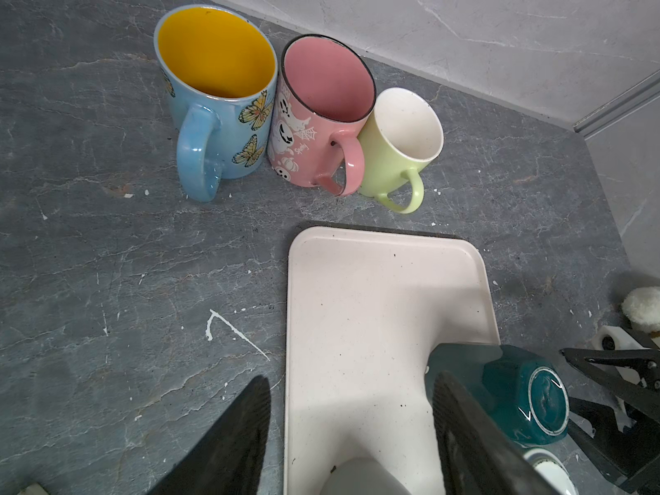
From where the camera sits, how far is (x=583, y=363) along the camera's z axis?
237mm

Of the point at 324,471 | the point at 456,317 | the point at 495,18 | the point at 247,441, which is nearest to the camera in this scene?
the point at 247,441

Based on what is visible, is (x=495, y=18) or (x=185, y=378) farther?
(x=495, y=18)

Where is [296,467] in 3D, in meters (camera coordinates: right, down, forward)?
(-0.027, 0.178, 0.250)

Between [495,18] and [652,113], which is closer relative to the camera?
[495,18]

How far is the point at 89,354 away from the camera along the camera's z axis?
234mm

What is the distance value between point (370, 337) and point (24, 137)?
1.185 ft

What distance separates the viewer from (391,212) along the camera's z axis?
0.361m

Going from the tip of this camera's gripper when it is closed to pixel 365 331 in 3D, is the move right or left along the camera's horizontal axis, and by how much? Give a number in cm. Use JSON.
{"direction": "right", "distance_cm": 3.2}

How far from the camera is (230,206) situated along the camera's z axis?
299 mm

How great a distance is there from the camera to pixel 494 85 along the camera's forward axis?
1.699 feet

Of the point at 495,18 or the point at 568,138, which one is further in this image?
the point at 568,138

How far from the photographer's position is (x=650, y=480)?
0.219m

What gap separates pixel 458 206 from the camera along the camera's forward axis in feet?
1.328

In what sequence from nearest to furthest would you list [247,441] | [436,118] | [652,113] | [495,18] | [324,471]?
[247,441] → [324,471] → [436,118] → [495,18] → [652,113]

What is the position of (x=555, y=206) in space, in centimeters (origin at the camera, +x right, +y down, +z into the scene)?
(42.5, -7.3, 48.4)

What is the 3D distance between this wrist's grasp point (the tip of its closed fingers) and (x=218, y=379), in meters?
0.197

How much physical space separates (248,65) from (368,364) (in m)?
0.296

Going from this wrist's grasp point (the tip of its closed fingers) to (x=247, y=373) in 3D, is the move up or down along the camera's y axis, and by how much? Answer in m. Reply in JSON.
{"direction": "down", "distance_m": 0.058}

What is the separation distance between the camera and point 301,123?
9.33 inches

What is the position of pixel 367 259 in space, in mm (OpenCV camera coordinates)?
(47, 13, 328)

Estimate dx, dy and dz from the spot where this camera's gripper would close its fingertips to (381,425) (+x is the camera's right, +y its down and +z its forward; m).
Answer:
(0.045, 0.120, 0.184)

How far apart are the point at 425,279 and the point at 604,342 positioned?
222mm

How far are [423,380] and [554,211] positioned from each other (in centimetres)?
40.8

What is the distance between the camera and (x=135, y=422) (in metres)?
0.231

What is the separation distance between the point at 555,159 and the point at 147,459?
0.747 metres

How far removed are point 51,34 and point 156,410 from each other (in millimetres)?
355
